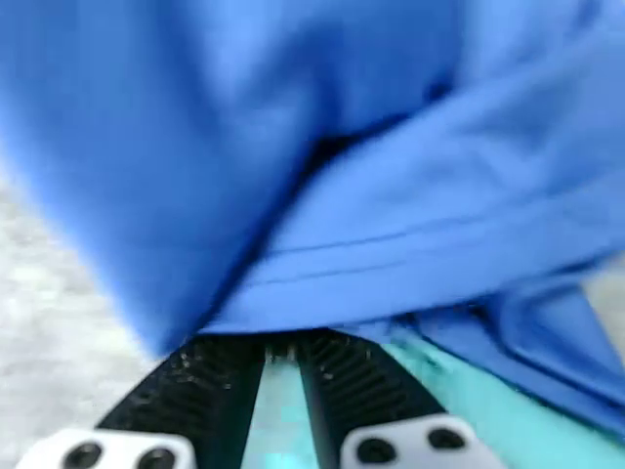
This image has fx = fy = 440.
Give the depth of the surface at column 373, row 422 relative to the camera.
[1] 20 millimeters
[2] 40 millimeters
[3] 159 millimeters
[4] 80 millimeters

[4] 80 millimeters

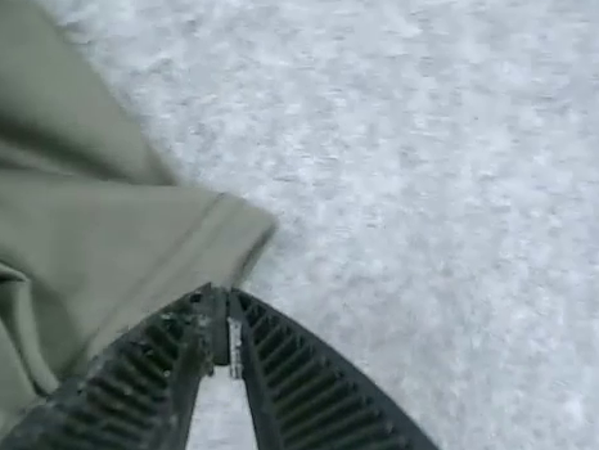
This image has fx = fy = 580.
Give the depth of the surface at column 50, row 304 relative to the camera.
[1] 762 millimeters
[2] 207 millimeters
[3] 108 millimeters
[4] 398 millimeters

[2] 207 millimeters

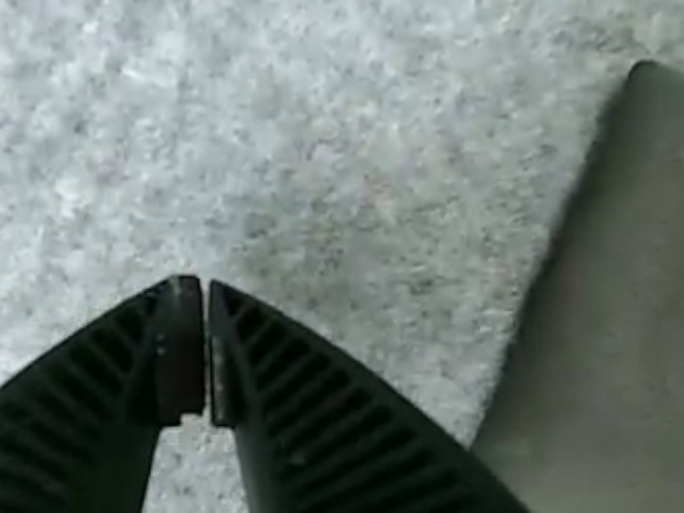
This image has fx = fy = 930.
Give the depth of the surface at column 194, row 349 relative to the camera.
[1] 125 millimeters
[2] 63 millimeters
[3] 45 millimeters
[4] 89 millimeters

[1] 125 millimeters

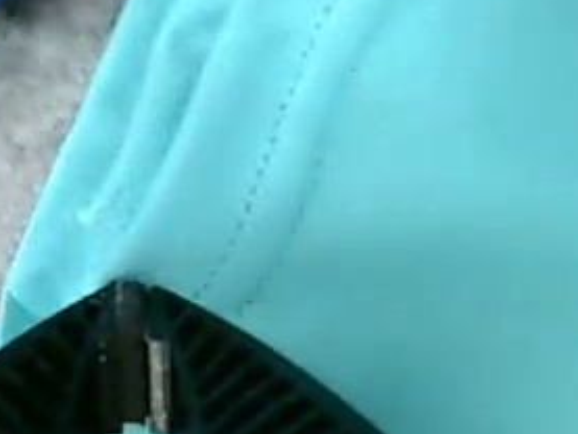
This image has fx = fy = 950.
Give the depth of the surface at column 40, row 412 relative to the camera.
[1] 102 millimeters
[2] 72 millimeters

[1] 102 millimeters

